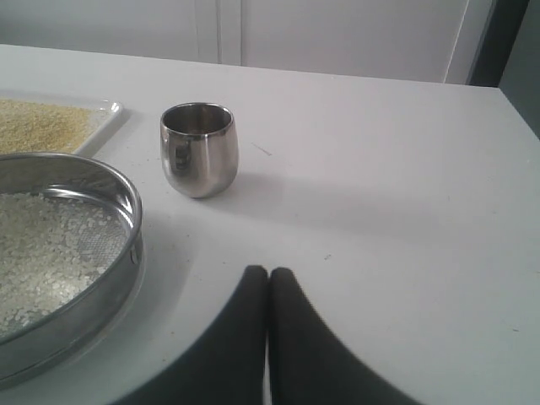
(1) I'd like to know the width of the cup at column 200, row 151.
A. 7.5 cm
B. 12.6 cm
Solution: A
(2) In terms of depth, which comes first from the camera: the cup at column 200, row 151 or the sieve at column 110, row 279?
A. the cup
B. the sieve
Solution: B
